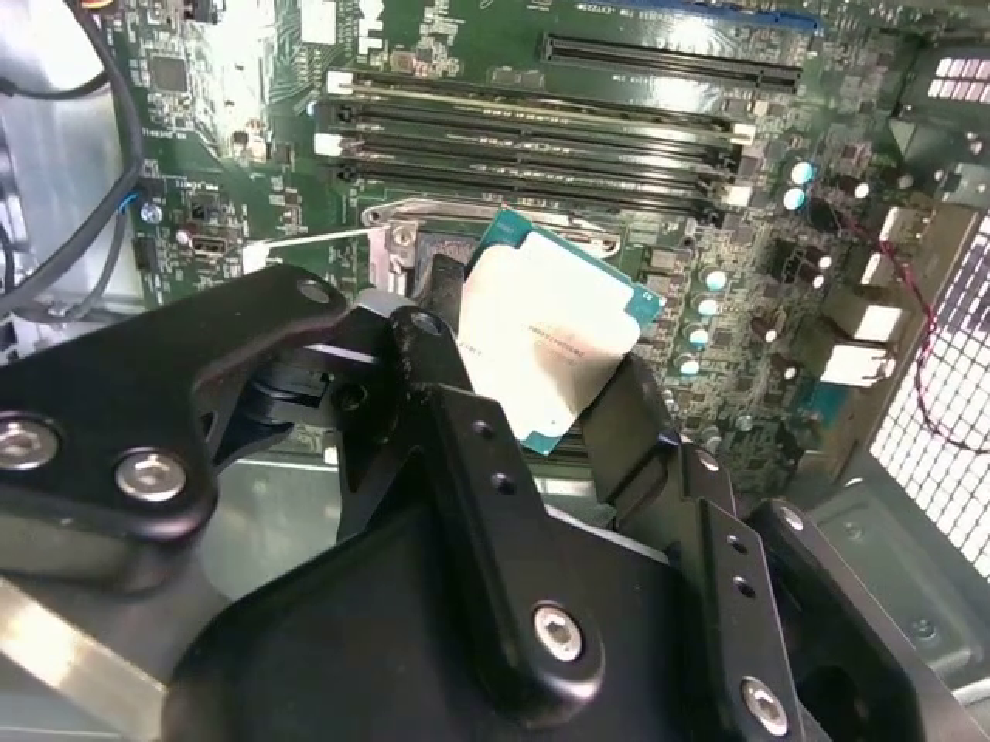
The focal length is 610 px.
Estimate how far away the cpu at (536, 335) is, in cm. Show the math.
Real size: about 4.2 cm
Endpoints: (463, 290), (607, 380)
Size in pixels = sqrt((607 - 463)^2 + (380 - 290)^2) = 170 px
Depth = focal length * real size / size in pixels = 610 * 4.2 / 170 = 15.1 cm
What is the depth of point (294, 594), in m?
0.061
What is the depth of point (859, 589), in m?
0.099
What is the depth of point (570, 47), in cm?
20.9
